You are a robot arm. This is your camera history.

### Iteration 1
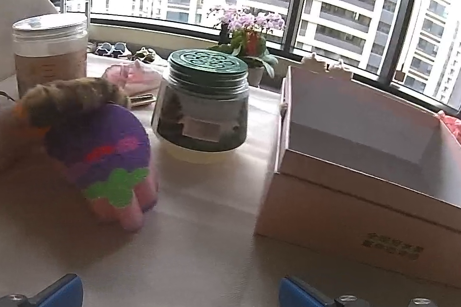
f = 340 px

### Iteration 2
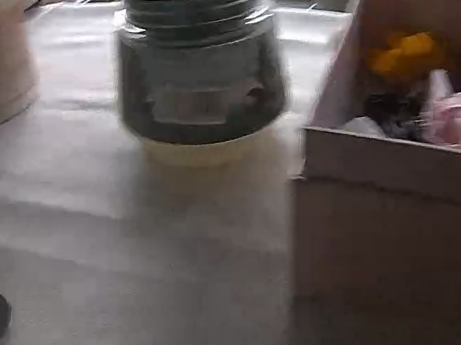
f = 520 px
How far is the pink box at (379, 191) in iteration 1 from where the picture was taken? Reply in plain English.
It's roughly 175 mm from the lens.
